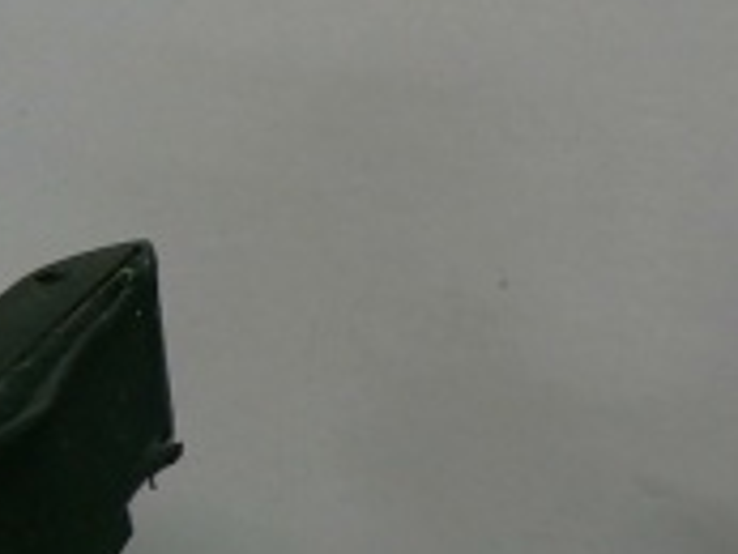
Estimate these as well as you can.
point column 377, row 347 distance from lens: 14.4 centimeters
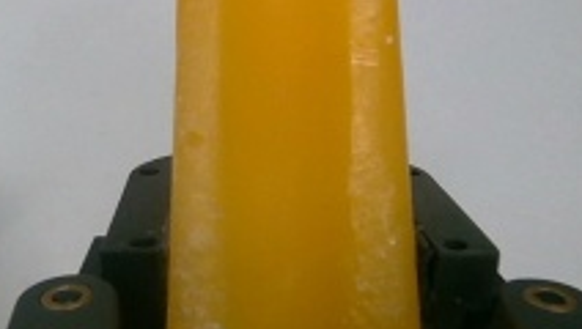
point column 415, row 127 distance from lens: 26.3 centimeters
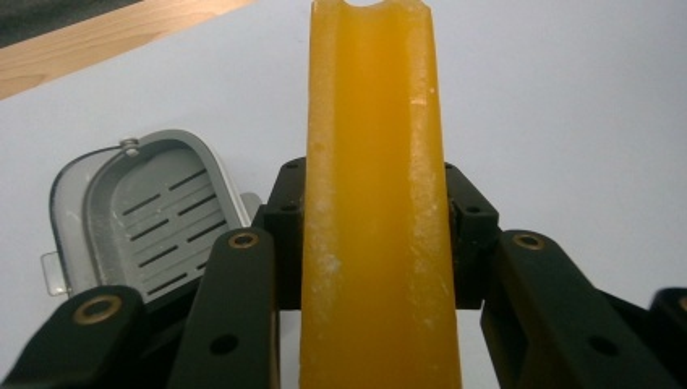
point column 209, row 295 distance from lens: 6.1 centimeters
